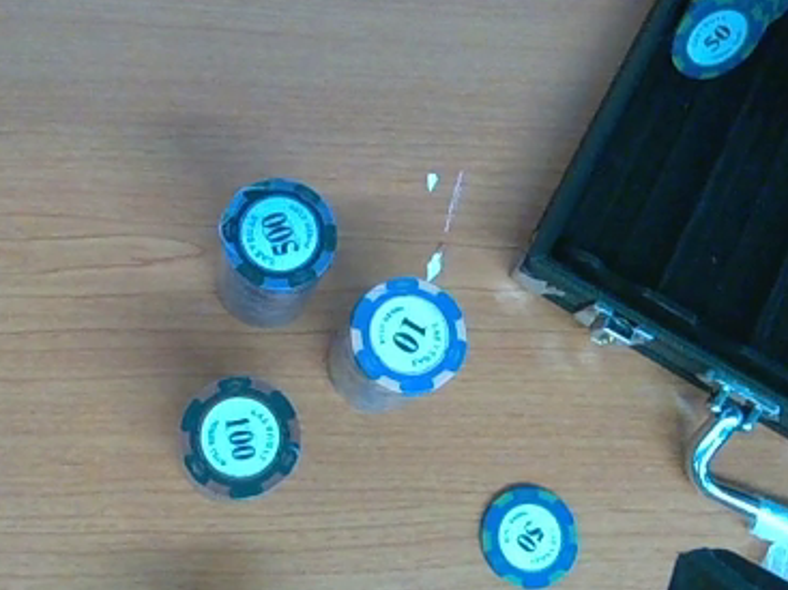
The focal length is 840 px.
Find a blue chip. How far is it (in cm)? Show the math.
Position in the image: (527, 520)
Edges: (529, 485), (529, 588)
Size in the image = 588 - 485 = 103 px
True size ≈ 4.0 cm
Depth = focal length * true size / size in the image = 840 * 4.0 / 103 = 32.6 cm
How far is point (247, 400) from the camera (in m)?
0.276
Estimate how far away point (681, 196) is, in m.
0.366
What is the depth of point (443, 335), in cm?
28.4
